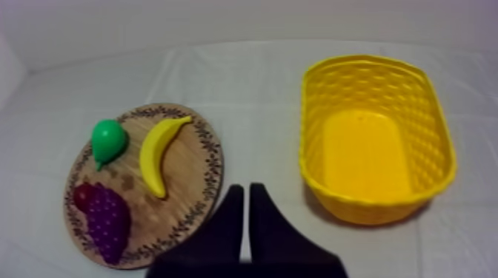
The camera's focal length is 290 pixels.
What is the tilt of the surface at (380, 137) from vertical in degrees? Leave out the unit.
89

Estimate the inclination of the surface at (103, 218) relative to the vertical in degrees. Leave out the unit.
79

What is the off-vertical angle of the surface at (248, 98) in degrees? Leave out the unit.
90

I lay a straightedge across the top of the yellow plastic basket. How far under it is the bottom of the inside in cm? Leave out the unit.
10.2

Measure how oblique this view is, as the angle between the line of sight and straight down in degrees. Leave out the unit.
38

